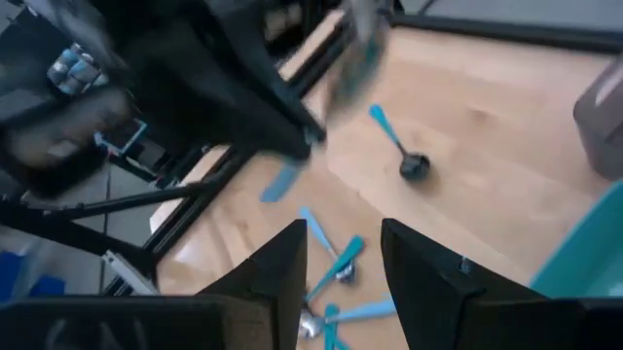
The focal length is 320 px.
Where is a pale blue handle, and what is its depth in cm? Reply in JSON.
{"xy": [382, 309], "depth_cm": 35.4}
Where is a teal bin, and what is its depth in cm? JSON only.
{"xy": [580, 272], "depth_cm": 25.3}
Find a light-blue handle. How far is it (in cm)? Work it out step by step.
Pixel: (353, 249)
Opposite edges: (316, 295), (361, 238)
Apparent size = √((361 − 316)² + (295 − 238)²) = 73 px
True size ≈ 9.8 cm
Depth = focal length × true size ÷ apparent size = 320 × 9.8 ÷ 73 = 43.0 cm
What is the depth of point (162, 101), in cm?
13.7
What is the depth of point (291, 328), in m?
0.08
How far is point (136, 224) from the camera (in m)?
2.73
